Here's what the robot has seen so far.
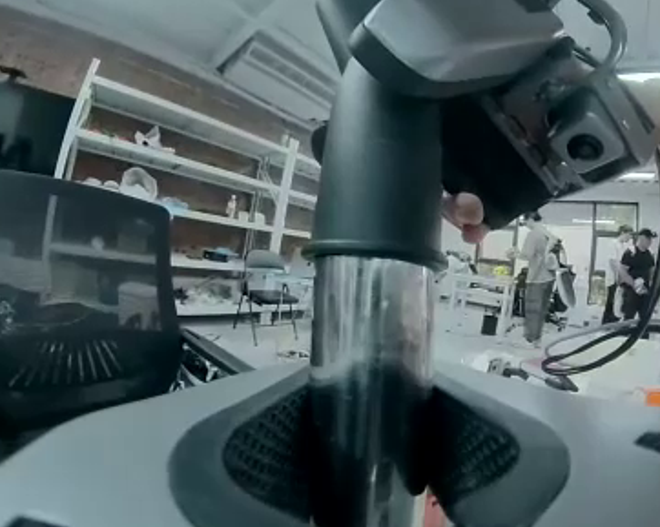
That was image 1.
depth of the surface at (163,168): 8.6 ft
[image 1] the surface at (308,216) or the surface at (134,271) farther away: the surface at (308,216)
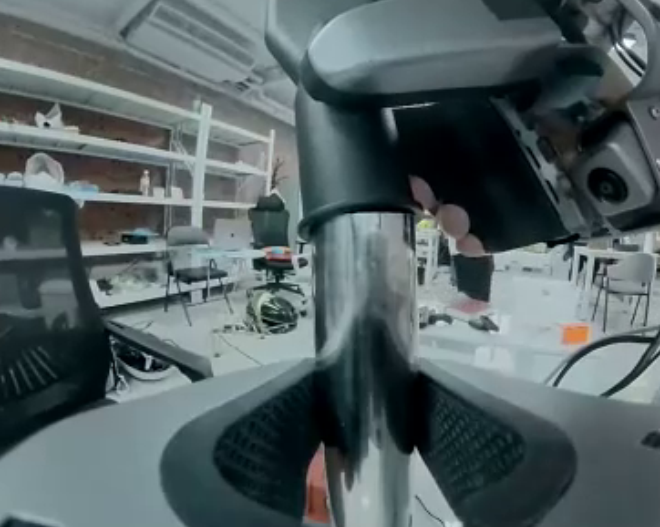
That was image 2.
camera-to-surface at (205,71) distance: 9.4 ft
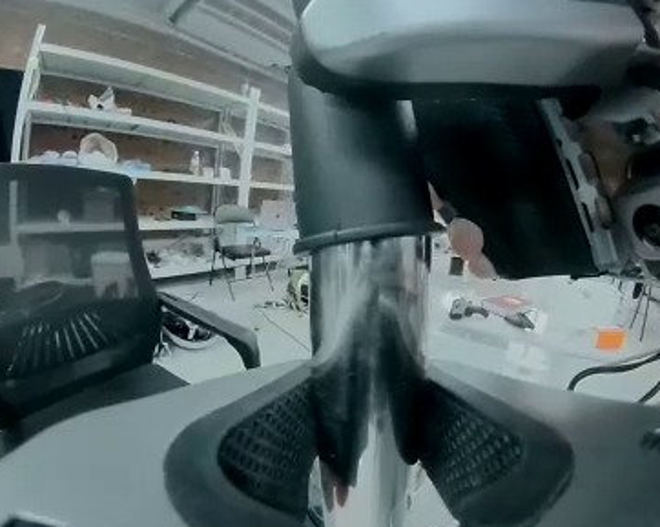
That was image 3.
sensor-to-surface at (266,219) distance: 6.6 ft
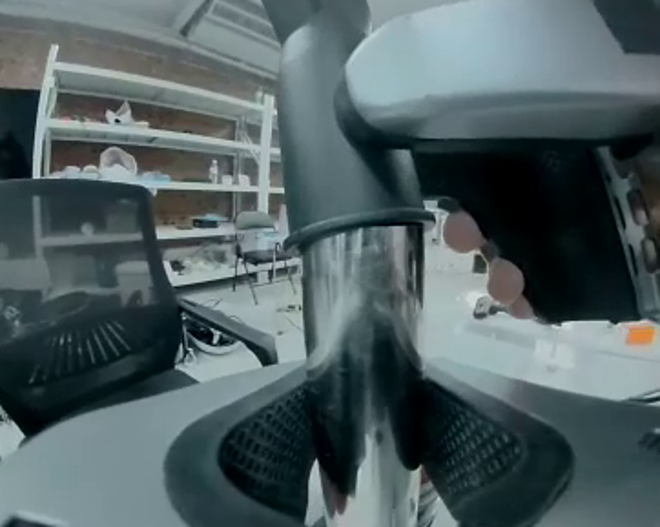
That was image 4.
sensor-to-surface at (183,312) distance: 2.6 ft
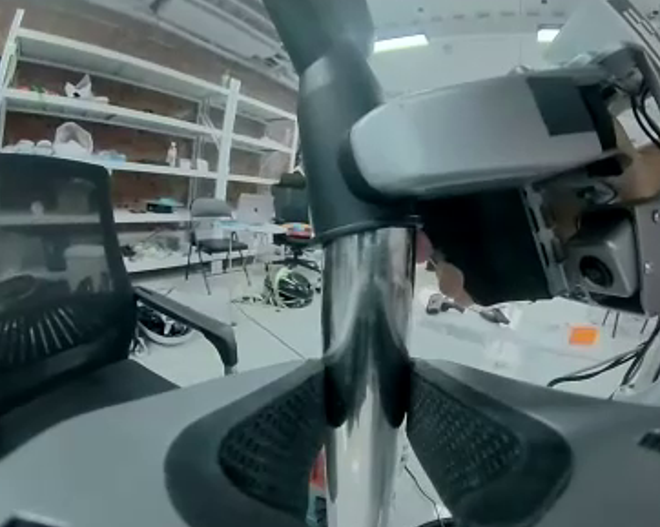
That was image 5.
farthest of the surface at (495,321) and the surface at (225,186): the surface at (225,186)
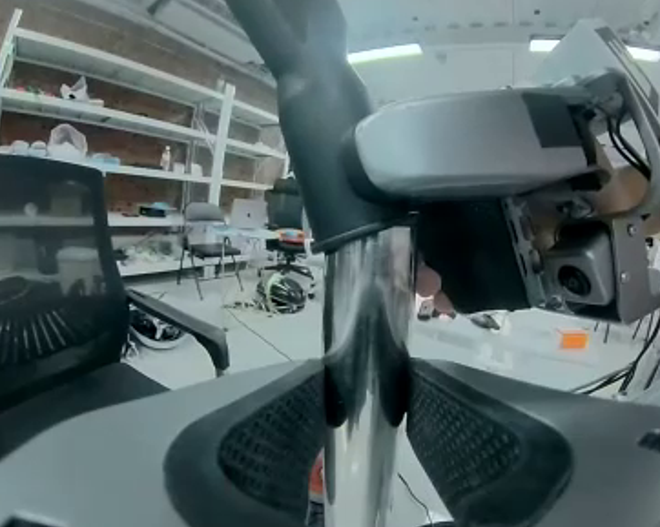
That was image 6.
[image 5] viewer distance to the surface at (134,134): 8.1 ft
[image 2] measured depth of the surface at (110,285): 7.9 ft
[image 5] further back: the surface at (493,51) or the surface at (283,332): the surface at (493,51)
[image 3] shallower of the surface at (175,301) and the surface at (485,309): the surface at (175,301)
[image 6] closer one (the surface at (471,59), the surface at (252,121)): the surface at (471,59)
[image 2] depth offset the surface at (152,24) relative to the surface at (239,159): -6.6 ft
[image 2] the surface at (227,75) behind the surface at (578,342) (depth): 6.5 ft
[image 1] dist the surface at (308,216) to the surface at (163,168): 6.9 ft
